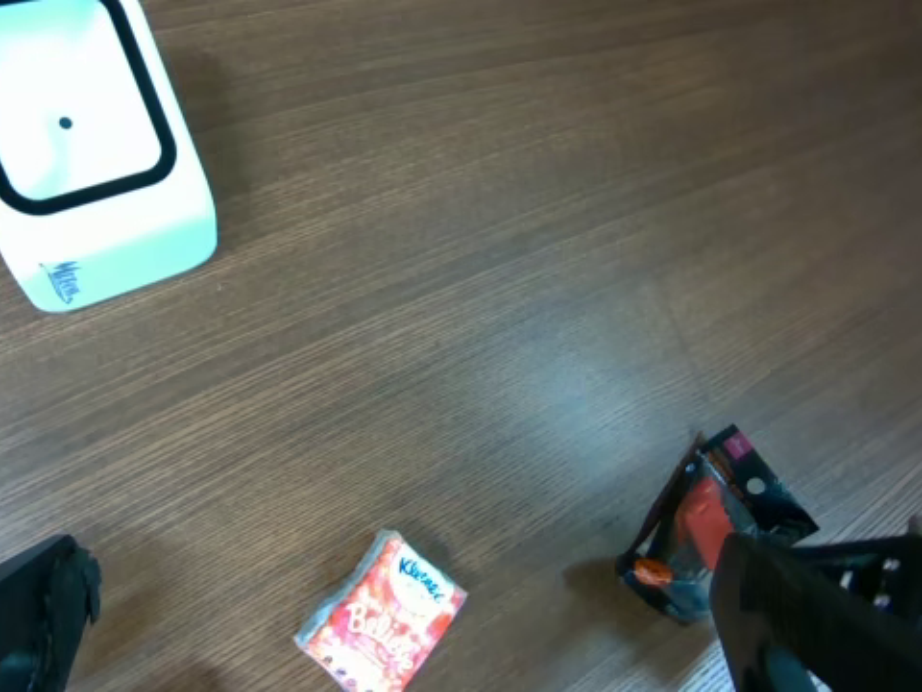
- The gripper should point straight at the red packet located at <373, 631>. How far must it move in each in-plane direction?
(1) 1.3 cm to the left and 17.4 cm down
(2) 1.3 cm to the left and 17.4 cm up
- 1
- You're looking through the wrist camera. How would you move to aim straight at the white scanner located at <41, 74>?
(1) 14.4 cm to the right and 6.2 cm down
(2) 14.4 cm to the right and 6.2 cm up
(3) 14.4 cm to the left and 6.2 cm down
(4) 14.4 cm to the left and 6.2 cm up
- 4
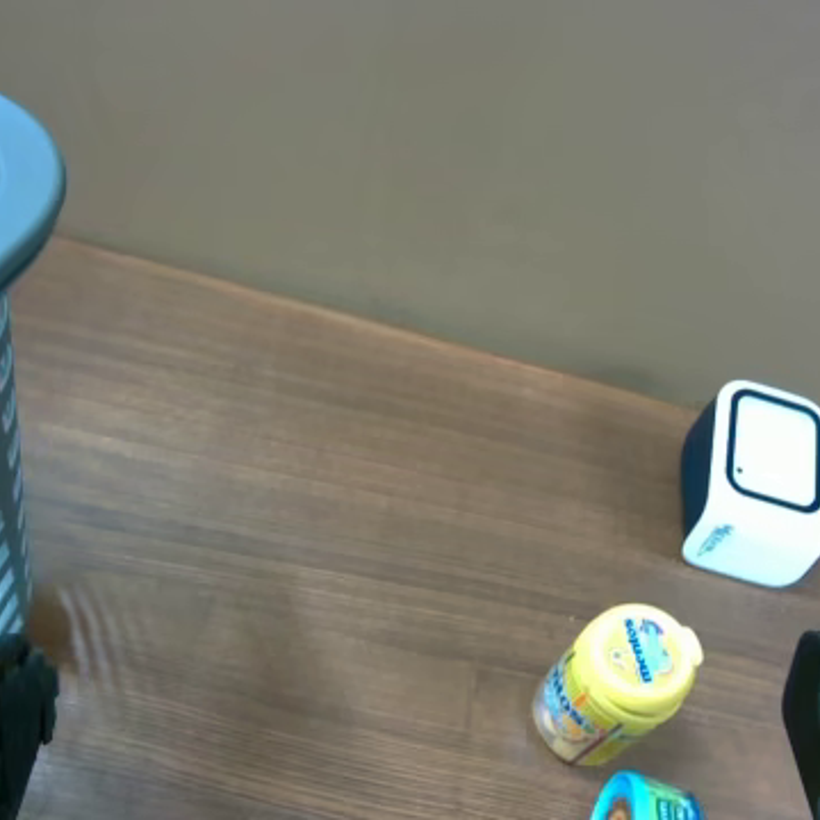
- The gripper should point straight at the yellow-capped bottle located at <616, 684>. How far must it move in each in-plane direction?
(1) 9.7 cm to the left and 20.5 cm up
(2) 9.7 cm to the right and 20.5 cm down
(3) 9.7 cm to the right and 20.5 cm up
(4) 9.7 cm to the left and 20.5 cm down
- 2
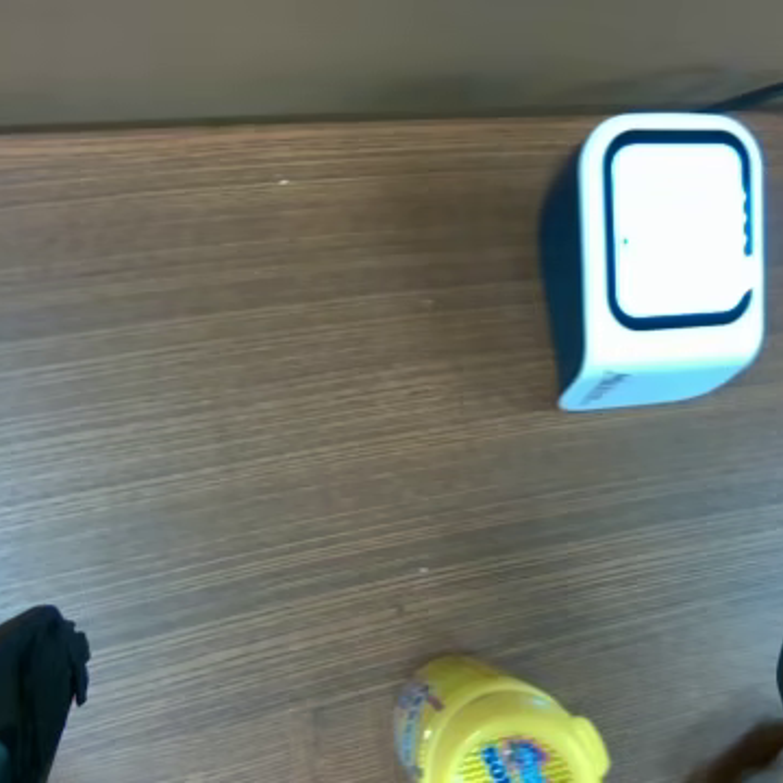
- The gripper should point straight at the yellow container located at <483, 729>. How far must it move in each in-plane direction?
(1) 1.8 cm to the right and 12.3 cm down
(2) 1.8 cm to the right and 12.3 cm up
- 1
